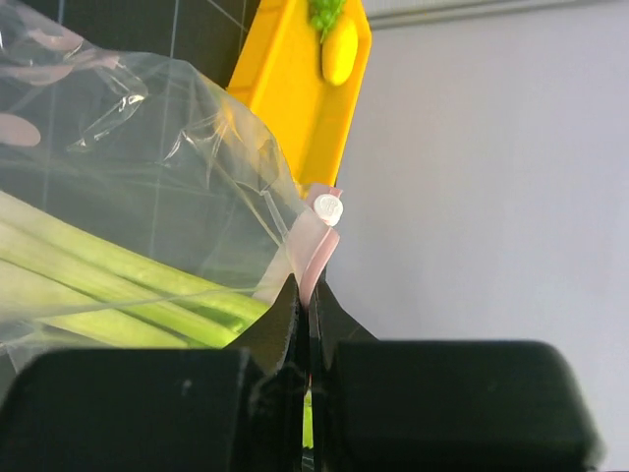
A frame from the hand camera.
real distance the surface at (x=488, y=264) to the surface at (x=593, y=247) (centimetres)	16.6
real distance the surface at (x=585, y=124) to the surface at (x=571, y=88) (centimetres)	6.8
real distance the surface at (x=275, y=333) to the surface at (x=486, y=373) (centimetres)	6.5
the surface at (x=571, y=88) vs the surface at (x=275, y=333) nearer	surface at (x=275, y=333)
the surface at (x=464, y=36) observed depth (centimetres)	74.5
